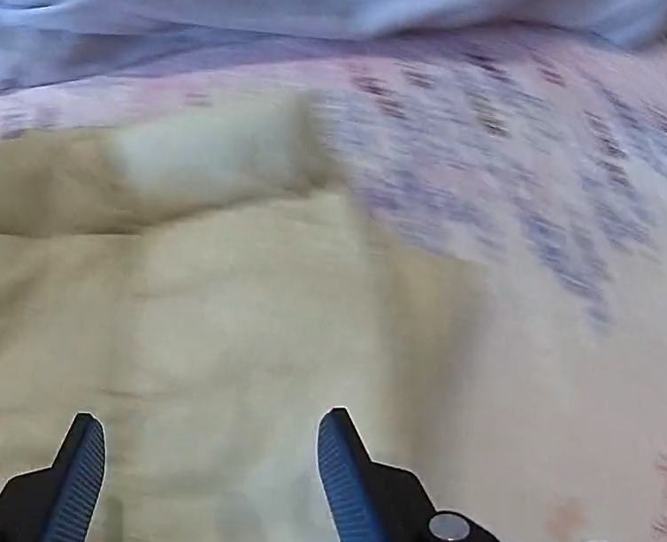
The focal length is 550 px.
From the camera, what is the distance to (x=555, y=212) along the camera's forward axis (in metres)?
0.289

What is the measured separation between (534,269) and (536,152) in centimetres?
9.1

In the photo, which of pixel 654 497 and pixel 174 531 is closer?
pixel 174 531

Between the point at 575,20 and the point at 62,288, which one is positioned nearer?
the point at 62,288

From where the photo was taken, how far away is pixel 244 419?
0.179 metres

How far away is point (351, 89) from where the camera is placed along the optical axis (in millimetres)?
343

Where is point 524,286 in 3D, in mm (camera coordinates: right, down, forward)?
(95, 7, 259)

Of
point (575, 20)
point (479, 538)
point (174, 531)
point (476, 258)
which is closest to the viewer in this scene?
point (479, 538)

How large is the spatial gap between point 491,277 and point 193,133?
0.511ft

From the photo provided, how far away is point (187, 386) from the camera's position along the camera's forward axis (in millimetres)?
187

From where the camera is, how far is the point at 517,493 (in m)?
0.200

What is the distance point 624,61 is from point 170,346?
0.429m

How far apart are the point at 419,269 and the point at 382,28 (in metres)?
0.198

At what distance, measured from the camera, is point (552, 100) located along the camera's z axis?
0.351m

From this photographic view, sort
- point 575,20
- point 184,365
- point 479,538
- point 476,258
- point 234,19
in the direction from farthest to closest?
point 575,20 > point 234,19 > point 476,258 > point 184,365 > point 479,538

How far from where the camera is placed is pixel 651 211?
29.7 centimetres

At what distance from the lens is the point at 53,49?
326 mm

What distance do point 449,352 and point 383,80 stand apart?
0.652 ft

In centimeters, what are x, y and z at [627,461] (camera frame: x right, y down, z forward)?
(13.6, 8.1, 20.9)

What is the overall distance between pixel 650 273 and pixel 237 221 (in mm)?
226

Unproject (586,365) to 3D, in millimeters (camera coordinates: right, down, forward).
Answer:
(122, 42, 236)

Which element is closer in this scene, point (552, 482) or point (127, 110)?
point (552, 482)

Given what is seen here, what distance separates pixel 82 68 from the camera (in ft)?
1.121
